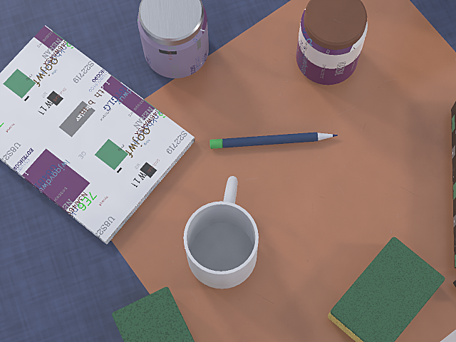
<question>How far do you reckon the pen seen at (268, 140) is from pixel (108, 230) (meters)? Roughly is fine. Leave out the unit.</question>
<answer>0.20</answer>
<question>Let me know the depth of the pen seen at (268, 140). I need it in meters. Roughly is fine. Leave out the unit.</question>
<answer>1.03</answer>
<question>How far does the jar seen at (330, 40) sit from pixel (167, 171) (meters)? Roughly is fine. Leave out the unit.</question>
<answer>0.23</answer>
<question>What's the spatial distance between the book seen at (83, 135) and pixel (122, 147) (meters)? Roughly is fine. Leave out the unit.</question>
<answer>0.05</answer>
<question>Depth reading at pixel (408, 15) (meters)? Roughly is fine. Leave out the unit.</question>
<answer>1.09</answer>
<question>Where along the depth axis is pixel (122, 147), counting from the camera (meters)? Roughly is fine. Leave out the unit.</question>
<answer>1.03</answer>
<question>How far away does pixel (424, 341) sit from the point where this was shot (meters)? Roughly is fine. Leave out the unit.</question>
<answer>0.97</answer>
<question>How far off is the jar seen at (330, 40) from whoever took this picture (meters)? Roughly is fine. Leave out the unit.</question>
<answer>0.96</answer>
